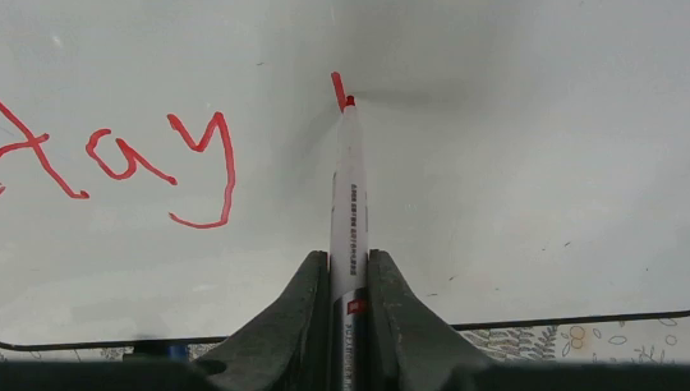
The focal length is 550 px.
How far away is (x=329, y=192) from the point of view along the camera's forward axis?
0.224 meters

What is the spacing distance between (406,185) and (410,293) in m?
0.115

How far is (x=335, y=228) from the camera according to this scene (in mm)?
148

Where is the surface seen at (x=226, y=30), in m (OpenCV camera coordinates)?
(-0.036, -0.051, 0.171)

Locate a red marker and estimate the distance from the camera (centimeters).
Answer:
[349, 189], 15.6 centimeters

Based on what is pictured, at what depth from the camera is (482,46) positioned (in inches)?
6.92

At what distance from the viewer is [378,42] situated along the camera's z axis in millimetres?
174

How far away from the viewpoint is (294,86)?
0.612 ft

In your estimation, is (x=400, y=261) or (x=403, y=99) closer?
(x=403, y=99)

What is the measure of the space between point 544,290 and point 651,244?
2.17 inches

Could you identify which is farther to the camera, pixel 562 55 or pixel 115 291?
pixel 115 291

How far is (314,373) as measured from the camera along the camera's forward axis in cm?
8.6

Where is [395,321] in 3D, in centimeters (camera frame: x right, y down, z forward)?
(0.9, 2.1, 9.4)

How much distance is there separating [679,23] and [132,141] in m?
0.189

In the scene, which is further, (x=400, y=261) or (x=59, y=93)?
(x=400, y=261)

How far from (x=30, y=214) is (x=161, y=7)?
0.122m

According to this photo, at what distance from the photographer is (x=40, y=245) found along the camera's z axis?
0.248 meters

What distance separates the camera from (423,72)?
0.599 ft
